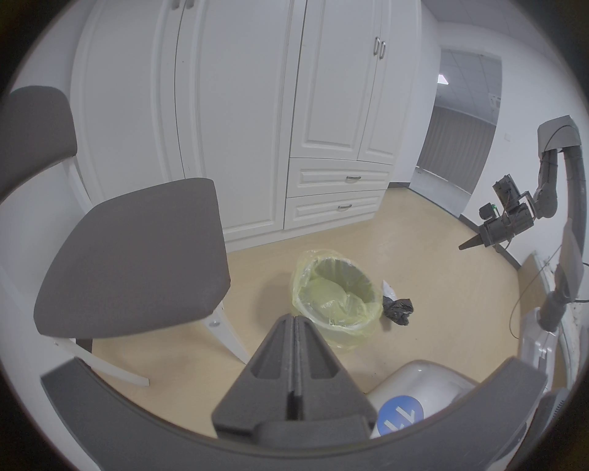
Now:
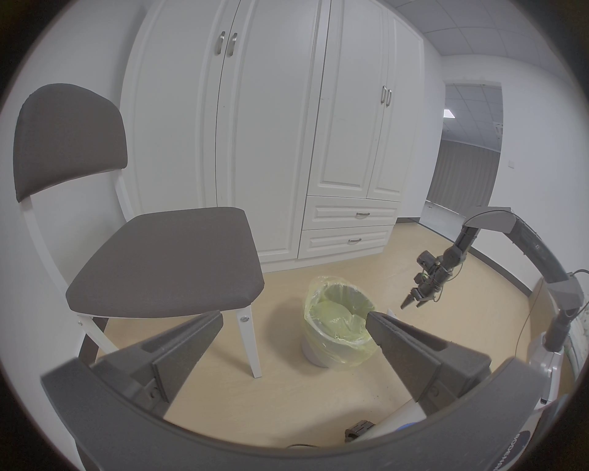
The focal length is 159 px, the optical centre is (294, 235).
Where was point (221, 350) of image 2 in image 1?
[209, 339]
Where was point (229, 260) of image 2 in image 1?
[182, 251]
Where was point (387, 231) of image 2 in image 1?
[378, 196]
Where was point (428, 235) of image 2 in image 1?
[418, 200]
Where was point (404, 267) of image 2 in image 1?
[396, 233]
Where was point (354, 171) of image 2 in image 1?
[343, 129]
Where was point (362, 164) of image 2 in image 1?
[352, 121]
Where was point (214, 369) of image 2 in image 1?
[205, 360]
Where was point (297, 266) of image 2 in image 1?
[284, 237]
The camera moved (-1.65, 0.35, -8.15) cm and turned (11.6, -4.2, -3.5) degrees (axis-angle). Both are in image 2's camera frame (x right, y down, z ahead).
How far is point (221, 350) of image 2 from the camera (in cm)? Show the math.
Match in image 1: (209, 339)
Lens distortion: too large to triangulate
Estimated depth ≈ 46.4 cm
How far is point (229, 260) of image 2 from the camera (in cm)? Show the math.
Match in image 1: (182, 251)
Lens distortion: too large to triangulate
Estimated depth ≈ 25.1 cm
